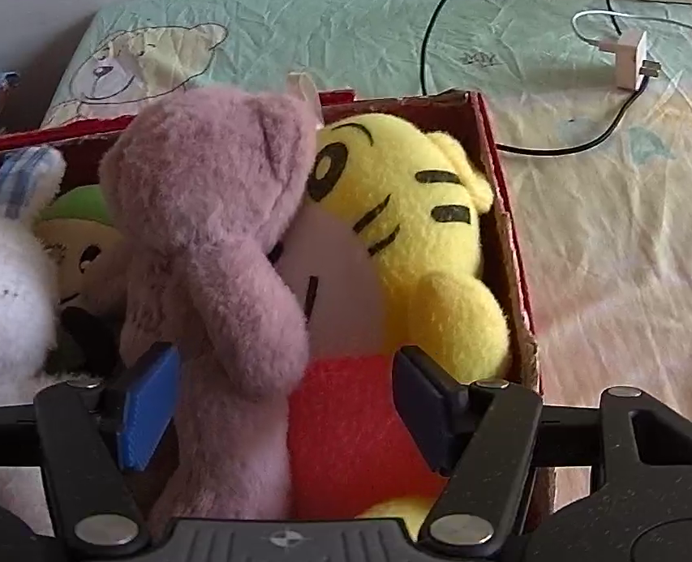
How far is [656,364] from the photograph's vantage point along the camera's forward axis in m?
0.285

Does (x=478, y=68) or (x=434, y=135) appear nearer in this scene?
(x=434, y=135)

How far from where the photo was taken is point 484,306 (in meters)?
0.164

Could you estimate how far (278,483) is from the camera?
0.558 feet

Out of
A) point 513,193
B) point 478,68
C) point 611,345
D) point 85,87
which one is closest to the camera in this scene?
point 611,345

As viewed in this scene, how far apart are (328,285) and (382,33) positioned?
36.4cm

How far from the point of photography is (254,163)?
0.163m

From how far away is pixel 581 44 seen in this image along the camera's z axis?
44.2cm

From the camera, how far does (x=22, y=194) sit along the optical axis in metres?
0.207

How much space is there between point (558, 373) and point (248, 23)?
0.407 meters

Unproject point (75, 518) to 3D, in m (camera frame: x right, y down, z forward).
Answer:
(-0.029, 0.027, 0.059)

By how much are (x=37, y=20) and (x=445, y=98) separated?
571 mm

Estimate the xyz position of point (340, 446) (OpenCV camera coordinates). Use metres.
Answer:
(-0.001, 0.049, 0.175)

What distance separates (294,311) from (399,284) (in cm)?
3.2

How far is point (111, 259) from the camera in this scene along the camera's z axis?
0.201 m

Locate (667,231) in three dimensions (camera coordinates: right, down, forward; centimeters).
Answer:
(19.5, -2.4, 33.0)

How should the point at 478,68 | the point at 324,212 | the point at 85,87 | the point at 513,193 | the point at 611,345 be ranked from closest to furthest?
the point at 324,212 < the point at 611,345 < the point at 513,193 < the point at 478,68 < the point at 85,87

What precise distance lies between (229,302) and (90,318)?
67 millimetres

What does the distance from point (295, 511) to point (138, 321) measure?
0.075m

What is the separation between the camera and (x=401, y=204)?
6.90 inches

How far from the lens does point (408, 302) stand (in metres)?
0.170

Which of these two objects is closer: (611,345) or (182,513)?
(182,513)
